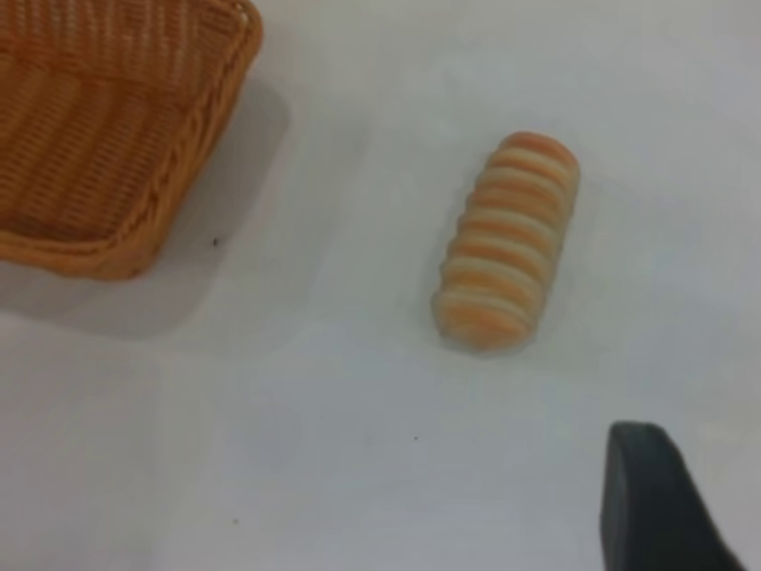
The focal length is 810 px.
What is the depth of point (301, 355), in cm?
47.8
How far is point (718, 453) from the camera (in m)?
0.45
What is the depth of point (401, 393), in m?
0.47
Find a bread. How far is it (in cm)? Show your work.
Location: (508, 244)
Edges: (472, 349), (543, 135)
Span in pixels = sqrt((543 - 472)^2 + (349 - 135)^2) = 225 px
Real span: about 14.1 cm
Distance from the camera = focal length * real span / span in pixels = 810 * 14.1 / 225 = 50.8 cm
